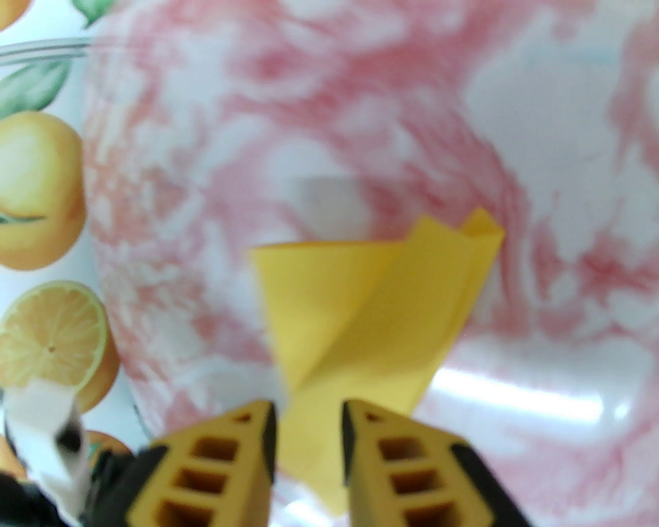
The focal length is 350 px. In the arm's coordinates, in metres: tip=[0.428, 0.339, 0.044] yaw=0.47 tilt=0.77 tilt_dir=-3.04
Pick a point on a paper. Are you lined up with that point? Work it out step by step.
Paper: pixel (364, 321)
Where the gripper would land if it went straight down: (389, 366)
Offset right in the image ≈ -0.011 m
Offset up in the image ≈ 0.017 m
Image right, in the arm's axes = (cos(yaw), sin(yaw)) = (cos(0.47), sin(0.47)) = (0.892, 0.453)
Image up, in the arm's axes = (-sin(yaw), cos(yaw)) = (-0.453, 0.892)
Move = offset right × image right + offset up × image up = -0.011 × (0.892, 0.453) + 0.017 × (-0.453, 0.892) = (-0.018, 0.010) m
Target = tip + move = (0.428, 0.339) + (-0.018, 0.010) = (0.410, 0.349) m
Length of the move = √((-0.018)² + 0.010²) = 0.021 m
Lined up (within 0.02 m)? 0.021 ≥ 0.02, so no
